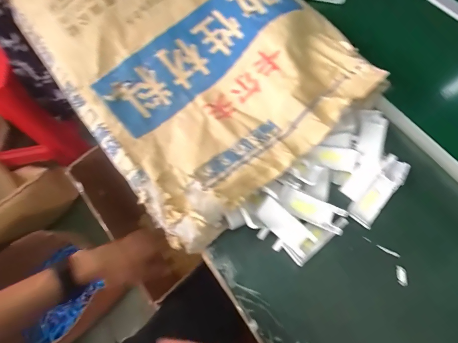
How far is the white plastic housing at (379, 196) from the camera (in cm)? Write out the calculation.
Opposite edges: (402, 161), (356, 221)
True size ~ 12.2 cm
Size in pixels = sqrt((402 - 356)**2 + (221 - 161)**2) = 76 px
Focal length ~ 290 px
Distance from the camera = focal length * true size / size in pixels = 290 * 12.2 / 76 = 46.6 cm
